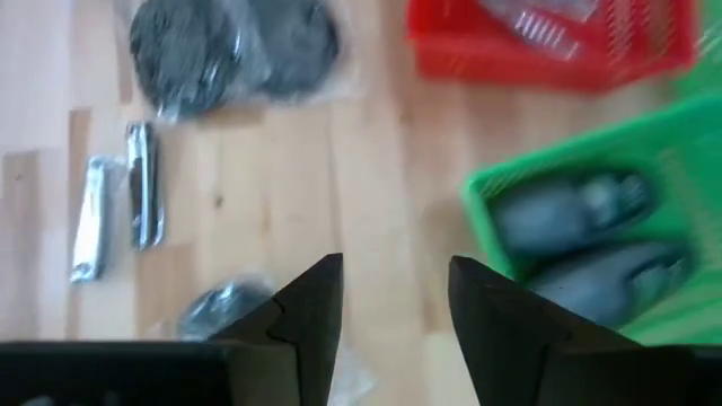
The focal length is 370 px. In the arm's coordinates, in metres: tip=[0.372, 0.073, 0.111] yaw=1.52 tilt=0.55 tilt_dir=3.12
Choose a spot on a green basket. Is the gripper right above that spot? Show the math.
Green basket: at (666, 144)
Going straight down, the gripper lands at: (382, 272)
Gap right in the picture ≈ 0.168 m
Gap up in the picture ≈ 0.075 m
Picture right, in the arm's axes = (cos(yaw), sin(yaw)) = (cos(1.52), sin(1.52)) = (0.051, 0.999)
Picture up, in the arm's axes = (-sin(yaw), cos(yaw)) = (-0.999, 0.051)
Move = gap right · picture right + gap up · picture up = 0.168 · (0.051, 0.999) + 0.075 · (-0.999, 0.051) = (-0.066, 0.172) m
Goal = tip + move = (0.372, 0.073) + (-0.066, 0.172) = (0.306, 0.245) m
Length of the move = √((-0.066)² + 0.172²) = 0.184 m
Lined up (within 0.02 m)? 0.184 ≥ 0.02, so no
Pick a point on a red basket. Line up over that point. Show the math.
Red basket: at (635, 35)
Going straight down, the gripper lands at: (382, 272)
Gap right in the picture ≈ 0.154 m
Gap up in the picture ≈ 0.143 m
Picture right, in the arm's axes = (cos(yaw), sin(yaw)) = (cos(1.52), sin(1.52)) = (0.051, 0.999)
Picture up, in the arm's axes = (-sin(yaw), cos(yaw)) = (-0.999, 0.051)
Move = gap right · picture right + gap up · picture up = 0.154 · (0.051, 0.999) + 0.143 · (-0.999, 0.051) = (-0.135, 0.161) m
Goal = tip + move = (0.372, 0.073) + (-0.135, 0.161) = (0.237, 0.234) m
Length of the move = √((-0.135)² + 0.161²) = 0.210 m
Lined up before the move (within 0.02 m)? 0.210 ≥ 0.02, so no
